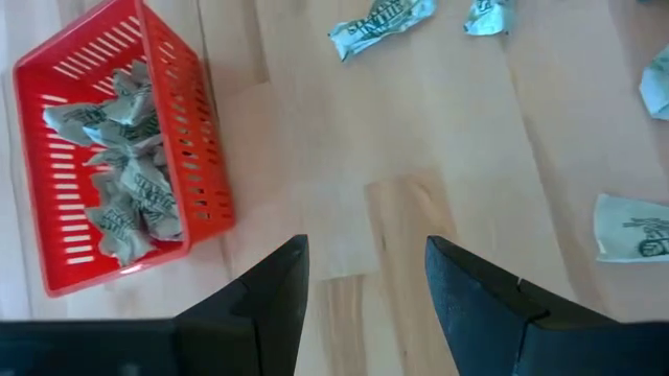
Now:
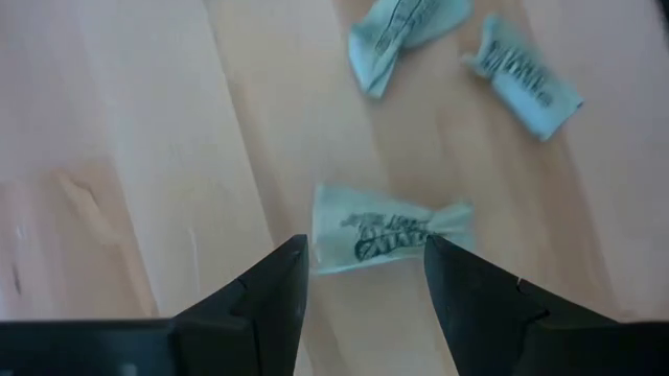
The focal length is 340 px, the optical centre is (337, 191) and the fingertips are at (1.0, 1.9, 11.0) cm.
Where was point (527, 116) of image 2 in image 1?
out of view
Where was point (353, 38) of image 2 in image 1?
[649, 71]
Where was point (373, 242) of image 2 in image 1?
[659, 243]
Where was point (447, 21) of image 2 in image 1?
out of view
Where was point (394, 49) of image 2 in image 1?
out of view
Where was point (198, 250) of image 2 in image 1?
[497, 236]
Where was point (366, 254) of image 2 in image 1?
[651, 251]
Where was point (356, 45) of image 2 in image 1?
[651, 79]
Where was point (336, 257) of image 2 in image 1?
[618, 251]
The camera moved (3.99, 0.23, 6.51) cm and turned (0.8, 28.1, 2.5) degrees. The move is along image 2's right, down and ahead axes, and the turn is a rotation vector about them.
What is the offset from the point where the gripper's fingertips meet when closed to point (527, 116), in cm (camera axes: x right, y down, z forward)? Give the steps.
Same point in image 1: out of view, so can't triangulate
Depth ≈ 12.2 cm
Right of the camera = (x - centre x) × depth / focal length = (527 - 337) × 12.2 / 340 = 6.8 cm
Down from the camera = (y - centre y) × depth / focal length = (116 - 191) × 12.2 / 340 = -2.7 cm
Offset = (right, down, depth) - fingertips = (6.8, -2.7, 12.2) - (1.0, 1.9, 11.0) = (5.8, -4.6, 1.2) cm
Between the fingers? no
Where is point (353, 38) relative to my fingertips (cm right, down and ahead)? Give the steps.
Same point in image 1: (649, 71)
Lens distortion: small
Without the rotation = (649, 71) rotated by (-0.8, -28.1, -2.5) degrees = (420, 97)
Shift in x = 420 - 353 = 67 px
Pixels from centre = 420 - 337 = 83 px
Depth = (focal length × move right - pixels from centre × move ahead) / shift = (340 × 3.99 - 83 × 6.51) / 67 = (1356.6 - 540.33) / 67 = 816.27 / 67 = 12.2 cm
Right of the camera = (x - centre x) × depth / focal length = (353 - 337) × 12.2 / 340 = 0.6 cm
Down from the camera = (y - centre y) × depth / focal length = (38 - 191) × 12.2 / 340 = -5.5 cm
Offset = (right, down, depth) - fingertips = (0.6, -5.5, 12.2) - (1.0, 1.9, 11.0) = (-0.4, -7.4, 1.2) cm
Between the fingers? no
